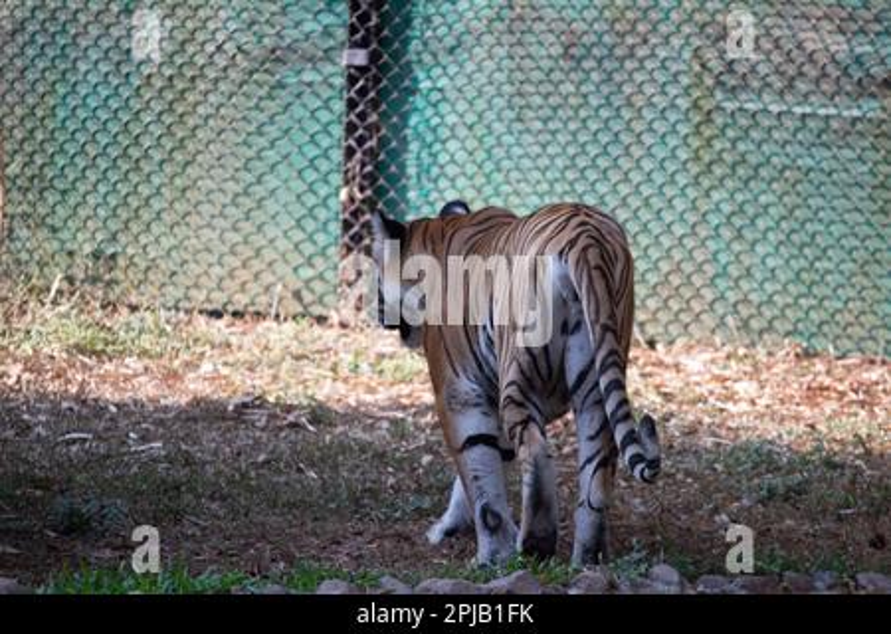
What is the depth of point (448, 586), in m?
9.328
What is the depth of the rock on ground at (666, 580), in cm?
978.1
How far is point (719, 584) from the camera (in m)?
9.852
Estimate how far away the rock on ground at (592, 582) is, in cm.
958.6
